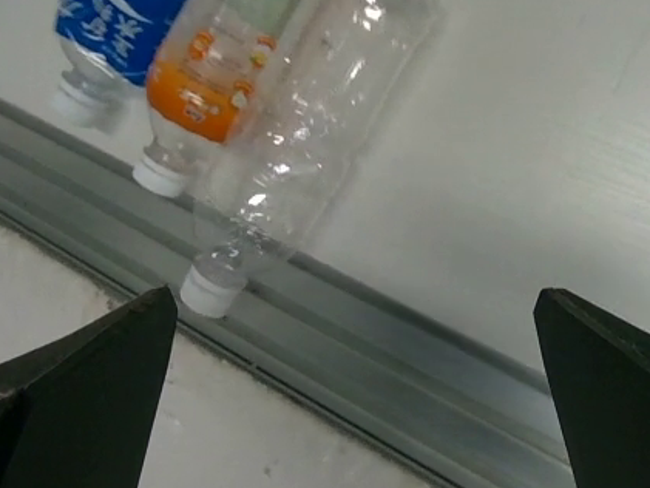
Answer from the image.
Which side of the jaws is the blue label on in the picture, left or right? Answer: Left
moving the gripper 40 centimetres forward: do the fingertips end up past the blue label? Write 1 for yes and 0 for no. Answer: 1
